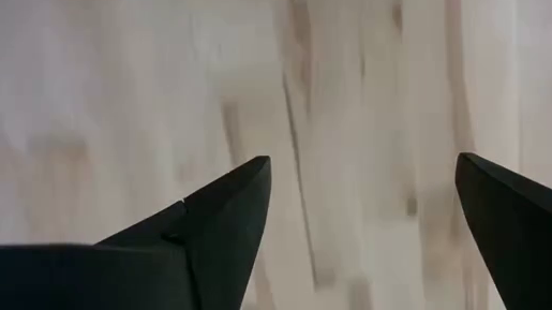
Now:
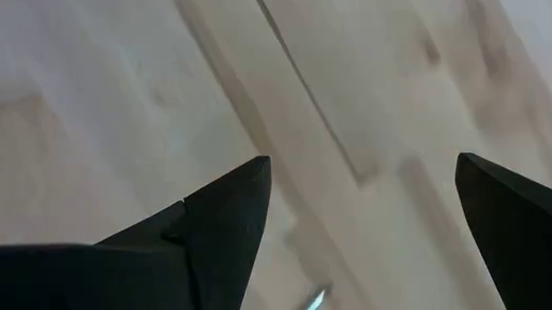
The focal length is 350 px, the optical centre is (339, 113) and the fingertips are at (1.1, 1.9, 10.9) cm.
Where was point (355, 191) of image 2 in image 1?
[310, 290]
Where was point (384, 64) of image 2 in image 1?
[371, 204]
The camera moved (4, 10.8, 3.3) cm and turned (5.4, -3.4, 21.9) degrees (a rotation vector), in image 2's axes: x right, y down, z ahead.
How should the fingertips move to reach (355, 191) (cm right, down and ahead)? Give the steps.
Match in image 1: (310, 290)
Lens distortion: small
Corrected for the turn = (310, 290) rotated by (-5.4, 3.4, -21.9) degrees = (408, 327)
Shift in y = 327 - 191 = 136 px
Pixels from centre = 327 - 113 = 214 px
Depth = (focal length * move down - pixels from centre * move ahead) / shift = (350 * 10.8 - 214 * 3.3) / 136 = (3780 - 706.2) / 136 = 3073.8 / 136 = 22.6 cm
Right of the camera = (x - centre x) * depth / focal length = (355 - 339) * 22.6 / 350 = 1.0 cm
Down from the camera = (y - centre y) * depth / focal length = (191 - 113) * 22.6 / 350 = 5.0 cm
From the fingertips = (right, down, depth) - fingertips = (1.0, 5.0, 22.6) - (1.1, 1.9, 10.9) = (-0.1, 3.1, 11.7) cm
Would closing now pinch that exact spot? no
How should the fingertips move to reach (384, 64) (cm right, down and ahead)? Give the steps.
Match in image 1: (371, 204)
Lens distortion: small
Corrected for the turn = (371, 204) rotated by (-5.4, 3.4, -21.9) degrees = (432, 217)
Shift in y = 217 - 64 = 153 px
Pixels from centre = 217 - 113 = 104 px
Depth = (focal length * move down - pixels from centre * move ahead) / shift = (350 * 10.8 - 104 * 3.3) / 153 = (3780 - 343.2) / 153 = 3436.8 / 153 = 22.5 cm
Right of the camera = (x - centre x) * depth / focal length = (384 - 339) * 22.5 / 350 = 2.9 cm
Down from the camera = (y - centre y) * depth / focal length = (64 - 113) * 22.5 / 350 = -3.1 cm
From the fingertips = (right, down, depth) - fingertips = (2.9, -3.1, 22.5) - (1.1, 1.9, 10.9) = (1.8, -5.0, 11.6) cm
Would closing now pinch that exact spot? no
